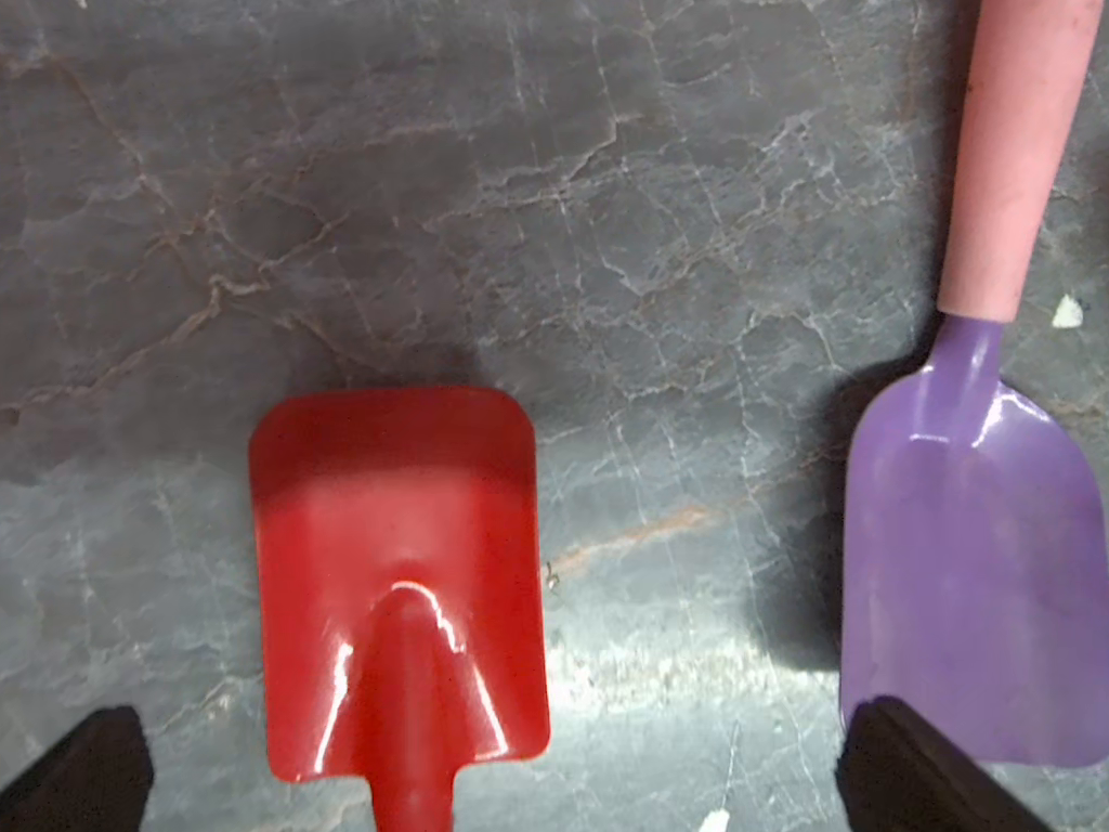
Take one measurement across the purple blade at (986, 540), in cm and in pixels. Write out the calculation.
True span ≈ 6.8 cm
Endpoints: (845, 537), (1106, 543)
Span in pixels = √((1106 - 845)² + (543 - 537)²) = 261 px
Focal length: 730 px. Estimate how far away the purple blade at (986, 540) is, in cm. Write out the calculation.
Depth = focal length × true span / span in pixels = 730 × 6.8 / 261 = 19.0 cm
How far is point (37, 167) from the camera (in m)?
0.175
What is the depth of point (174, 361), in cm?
17.9
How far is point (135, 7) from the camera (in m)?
0.176
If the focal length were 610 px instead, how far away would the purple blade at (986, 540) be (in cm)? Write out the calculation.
Depth = focal length × true span / span in pixels = 610 × 6.8 / 261 = 15.9 cm
